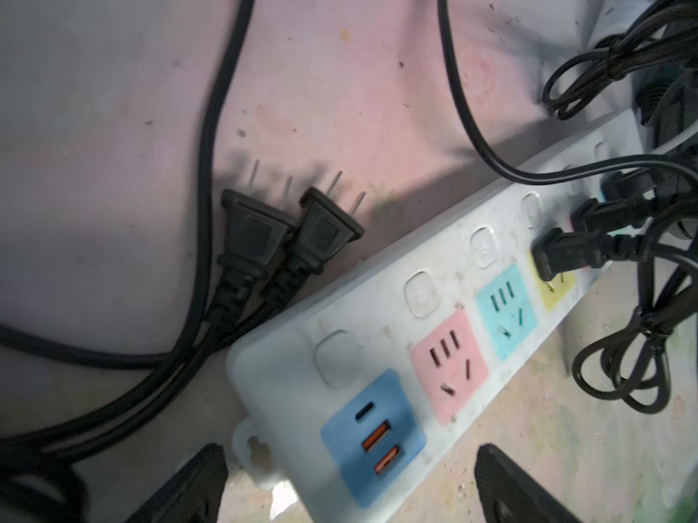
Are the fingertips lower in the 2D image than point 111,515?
No
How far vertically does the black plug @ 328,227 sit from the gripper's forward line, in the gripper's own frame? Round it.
Up 5 centimeters
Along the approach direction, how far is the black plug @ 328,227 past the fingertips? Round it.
Approximately 5 centimeters
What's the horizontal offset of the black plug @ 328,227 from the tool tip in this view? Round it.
Left 1 centimeter
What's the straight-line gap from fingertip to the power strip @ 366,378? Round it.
Approximately 2 centimeters
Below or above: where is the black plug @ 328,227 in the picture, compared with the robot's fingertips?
Above
